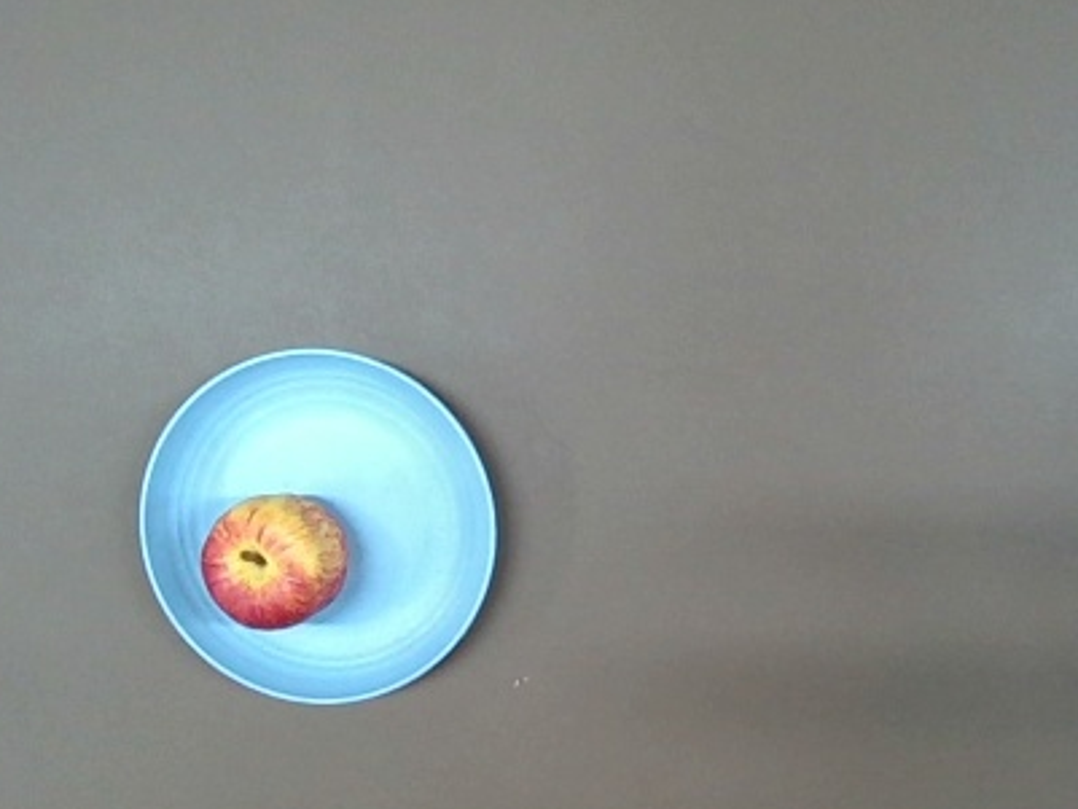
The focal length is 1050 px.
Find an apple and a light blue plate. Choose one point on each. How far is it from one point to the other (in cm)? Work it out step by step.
Apple: at (272, 560), depth ≈ 53.8 cm
Light blue plate: at (332, 426), depth ≈ 59.0 cm
Offset across the image ≈ 7.8 cm
Depth offset = 59.0 - 53.8 = 5.2 cm
Straight-line distance = √(offset across the image² + depth offset²) = √(7.8² + 5.2²) = 9.4 cm
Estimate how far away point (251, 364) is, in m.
0.567
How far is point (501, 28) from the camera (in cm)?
56.1
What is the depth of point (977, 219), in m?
0.577
